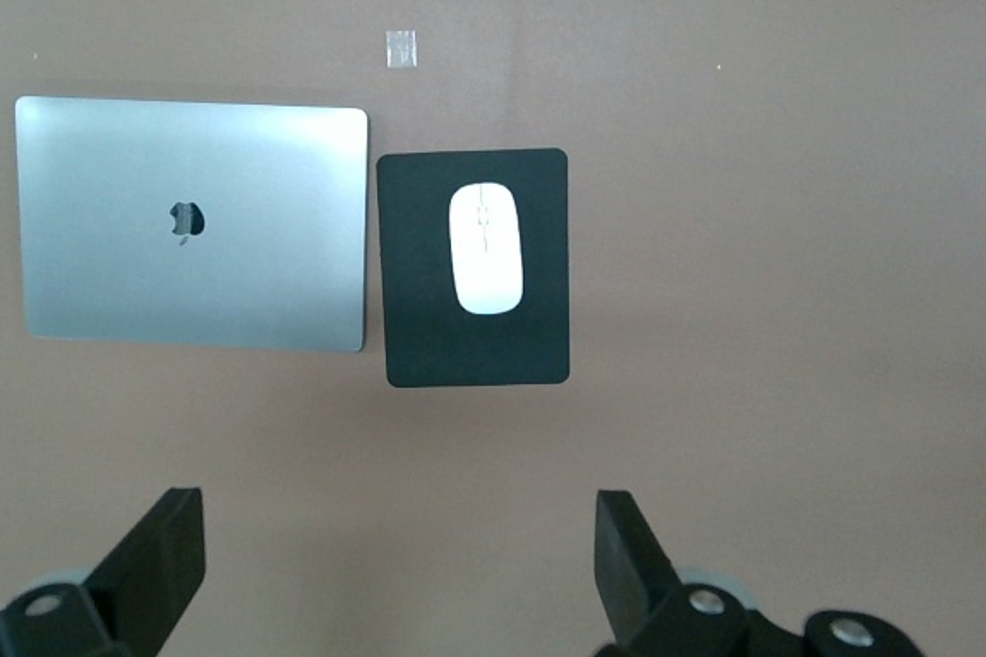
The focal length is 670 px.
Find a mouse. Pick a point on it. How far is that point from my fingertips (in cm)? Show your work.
Where the fingertips would meet: pixel (400, 505), depth ≈ 16.4 cm
Mouse: pixel (484, 234), depth ≈ 57.4 cm
Ahead = object depth - fingertip depth = 57.4 - 16.4 = 41.0 cm
Right of the fingertips ≈ 4.6 cm
Down from the fingertips ≈ -8.0 cm
Straight-line distance = sqrt(ahead^2 + right^2 + down^2) = sqrt(41.0^2 + 4.6^2 + (-8.0)^2) = 42.0 cm
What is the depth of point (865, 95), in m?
0.55
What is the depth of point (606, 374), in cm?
59.2
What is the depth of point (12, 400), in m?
0.61
